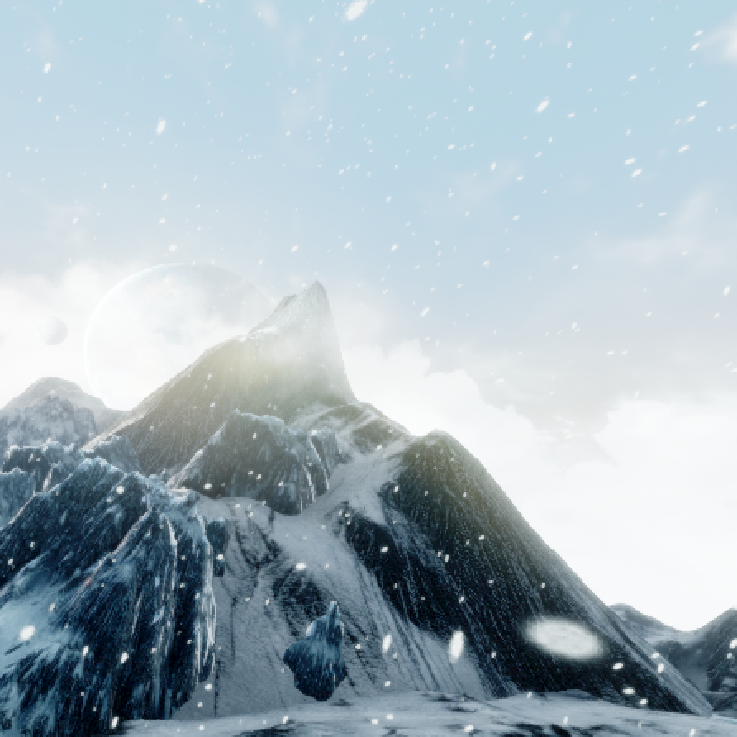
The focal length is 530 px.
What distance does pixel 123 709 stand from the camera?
10083mm

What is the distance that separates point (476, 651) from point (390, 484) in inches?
313

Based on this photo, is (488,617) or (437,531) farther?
(437,531)

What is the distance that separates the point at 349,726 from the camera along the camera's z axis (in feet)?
30.4

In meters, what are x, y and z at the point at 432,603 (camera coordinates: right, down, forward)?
(1.99, 7.74, 17.47)

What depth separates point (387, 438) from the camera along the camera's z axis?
30154 millimetres

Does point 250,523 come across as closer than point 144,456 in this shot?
Yes

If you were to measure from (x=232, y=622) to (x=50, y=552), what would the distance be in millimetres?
5061

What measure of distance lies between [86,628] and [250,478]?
11067 mm

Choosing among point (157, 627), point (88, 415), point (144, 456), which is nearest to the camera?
point (157, 627)

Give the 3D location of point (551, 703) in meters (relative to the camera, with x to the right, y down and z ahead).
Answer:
(5.04, 9.44, 15.28)

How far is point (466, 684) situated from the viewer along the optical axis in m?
14.7

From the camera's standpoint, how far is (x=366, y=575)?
57.7 feet

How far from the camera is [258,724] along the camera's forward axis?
10.4 meters

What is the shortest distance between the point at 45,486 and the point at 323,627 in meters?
20.6

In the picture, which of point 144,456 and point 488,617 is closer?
point 488,617

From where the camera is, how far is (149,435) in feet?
117

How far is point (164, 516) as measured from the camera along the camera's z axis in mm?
14046

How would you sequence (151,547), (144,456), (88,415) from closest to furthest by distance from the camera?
(151,547)
(144,456)
(88,415)

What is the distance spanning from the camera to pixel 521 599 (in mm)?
19216

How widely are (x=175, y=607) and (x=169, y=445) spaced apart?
23886 millimetres

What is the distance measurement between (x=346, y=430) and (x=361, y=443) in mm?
1854

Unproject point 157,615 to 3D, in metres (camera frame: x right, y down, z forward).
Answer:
(-4.88, 5.71, 11.81)
